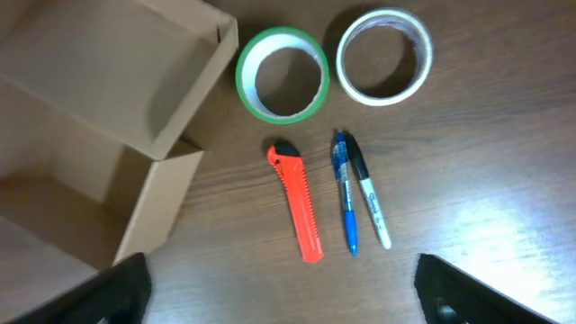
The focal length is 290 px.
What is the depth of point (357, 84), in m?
0.316
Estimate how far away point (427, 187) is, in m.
0.321
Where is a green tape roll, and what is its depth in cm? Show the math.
Pixel: (279, 39)
Edge pixels: (282, 27), (282, 123)
Span in pixels = 123 - 27 = 96 px
Physical span ≈ 8.9 cm
Distance from the camera = focal length · physical span / span in pixels = 290 · 8.9 / 96 = 26.9 cm
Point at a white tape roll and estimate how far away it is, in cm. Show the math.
Pixel: (391, 17)
Edge pixels: (337, 57), (432, 57)
Span in pixels = 432 - 337 = 95 px
Physical span ≈ 9.0 cm
Distance from the camera = focal length · physical span / span in pixels = 290 · 9.0 / 95 = 27.5 cm
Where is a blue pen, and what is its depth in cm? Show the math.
Pixel: (340, 152)
Edge pixels: (337, 135), (352, 255)
Span in pixels = √((352 - 337)² + (255 - 135)²) = 121 px
Physical span ≈ 14.0 cm
Distance from the camera = focal length · physical span / span in pixels = 290 · 14.0 / 121 = 33.6 cm
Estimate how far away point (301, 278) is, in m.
0.362
